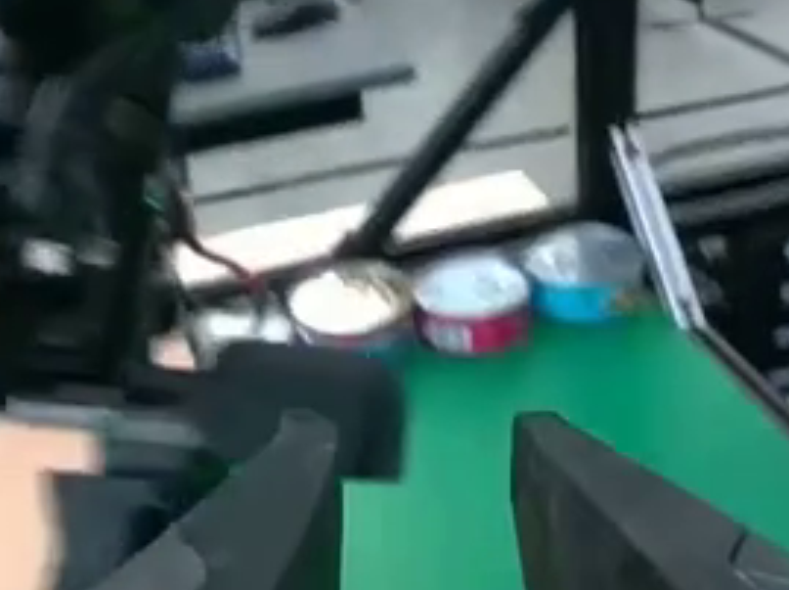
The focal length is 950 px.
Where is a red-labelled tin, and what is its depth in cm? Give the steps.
Location: (473, 289)
Edges: (417, 303), (529, 303)
Apparent span = 529 - 417 = 112 px
Real span ≈ 7.6 cm
Distance from the camera = focal length · real span / apparent span = 950 · 7.6 / 112 = 64.5 cm
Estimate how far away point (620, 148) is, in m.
0.688
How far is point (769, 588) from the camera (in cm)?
6.5
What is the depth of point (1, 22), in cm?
18.8
